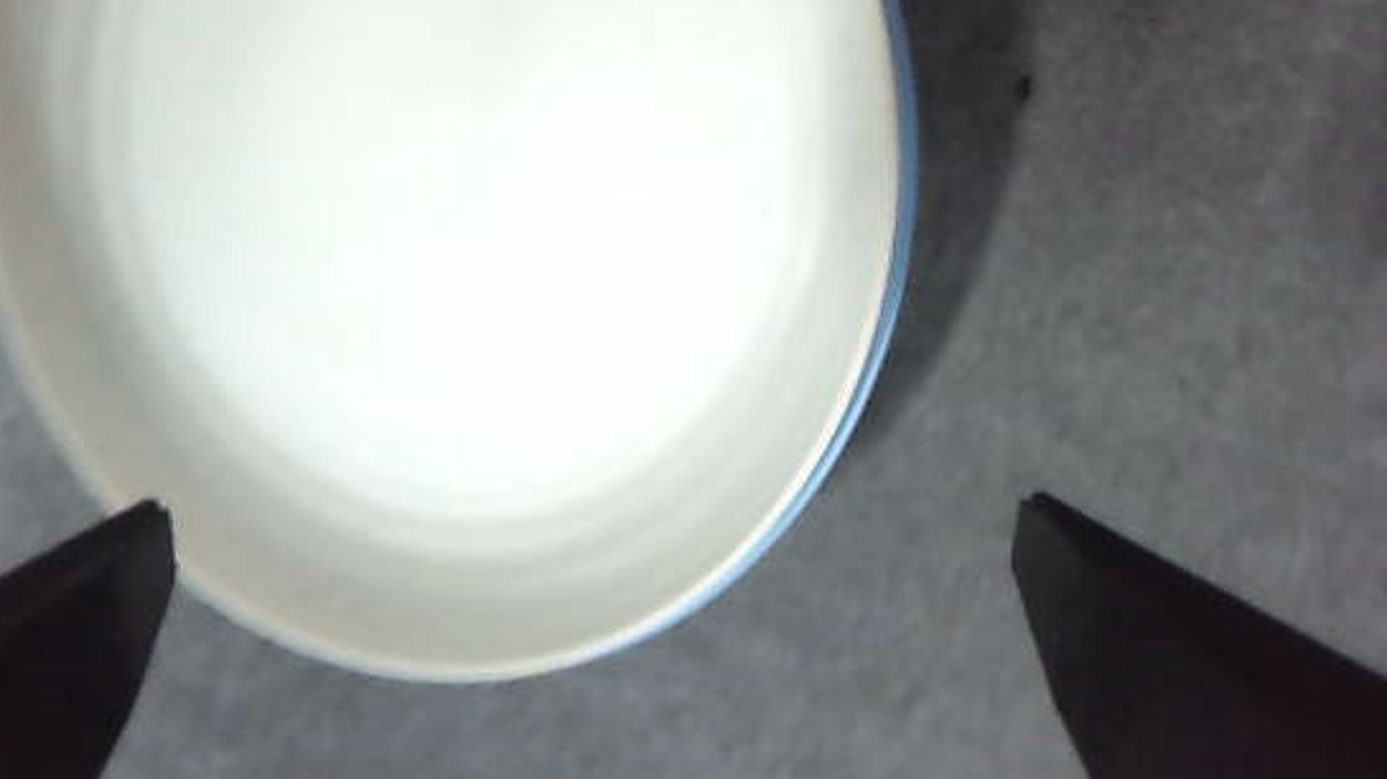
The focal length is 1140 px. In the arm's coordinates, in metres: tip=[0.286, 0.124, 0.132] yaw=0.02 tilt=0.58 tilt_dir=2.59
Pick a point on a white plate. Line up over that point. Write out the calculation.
White plate: at (439, 123)
Going straight down, the gripper lands at: (830, 405)
Error right in the picture ≈ -0.090 m
Error up in the picture ≈ 0.050 m
Picture right, in the arm's axes = (cos(yaw), sin(yaw)) = (cos(0.02), sin(0.02)) = (1.000, 0.020)
Picture up, in the arm's axes = (-sin(yaw), cos(yaw)) = (-0.020, 1.000)
Move = error right * picture right + error up * picture up = -0.090 * (1.000, 0.020) + 0.050 * (-0.020, 1.000) = (-0.091, 0.048) m
Goal = tip + move = (0.286, 0.124) + (-0.091, 0.048) = (0.195, 0.172) m
Length of the move = sqrt((-0.091)^2 + 0.048^2) = 0.103 m
Already lined up (within 0.02 m)? 0.103 >= 0.02, so no
